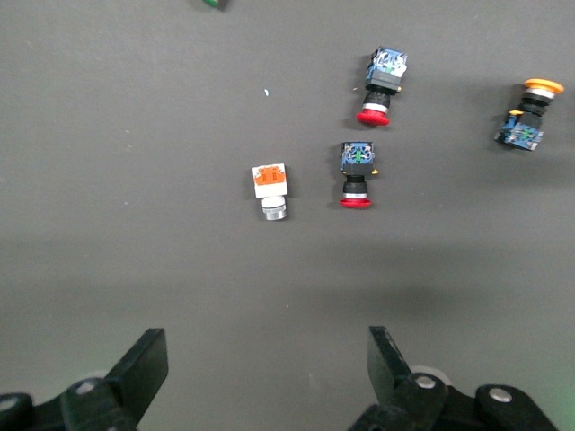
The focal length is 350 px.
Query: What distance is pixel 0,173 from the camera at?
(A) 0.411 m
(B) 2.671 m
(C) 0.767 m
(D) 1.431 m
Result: (A) 0.411 m
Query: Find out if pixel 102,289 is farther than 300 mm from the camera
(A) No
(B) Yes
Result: (B) Yes
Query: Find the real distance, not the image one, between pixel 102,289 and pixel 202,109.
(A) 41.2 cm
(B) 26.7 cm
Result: (B) 26.7 cm
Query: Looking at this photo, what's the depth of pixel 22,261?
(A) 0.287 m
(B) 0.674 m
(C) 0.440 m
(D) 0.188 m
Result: (C) 0.440 m
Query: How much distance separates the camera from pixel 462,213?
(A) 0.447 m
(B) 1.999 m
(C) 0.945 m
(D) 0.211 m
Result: (A) 0.447 m
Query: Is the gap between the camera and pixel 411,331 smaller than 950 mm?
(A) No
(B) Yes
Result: (B) Yes
